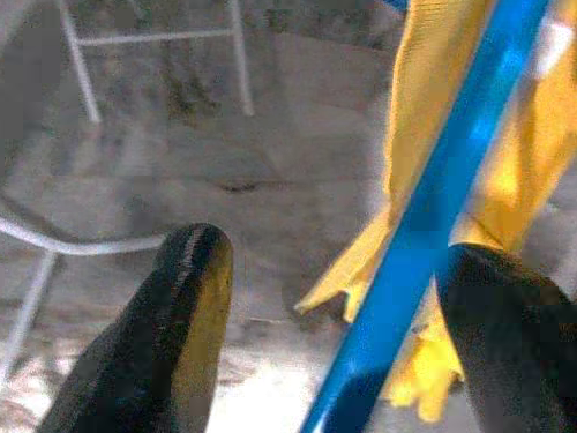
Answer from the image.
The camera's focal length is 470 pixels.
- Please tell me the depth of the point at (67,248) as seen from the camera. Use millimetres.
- approximately 800 millimetres
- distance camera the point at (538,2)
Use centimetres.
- approximately 11.7 centimetres
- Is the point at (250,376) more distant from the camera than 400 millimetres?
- yes
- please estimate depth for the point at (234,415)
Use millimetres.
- approximately 741 millimetres
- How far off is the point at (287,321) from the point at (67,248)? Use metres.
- approximately 0.396 metres
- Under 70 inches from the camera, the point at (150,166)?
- yes
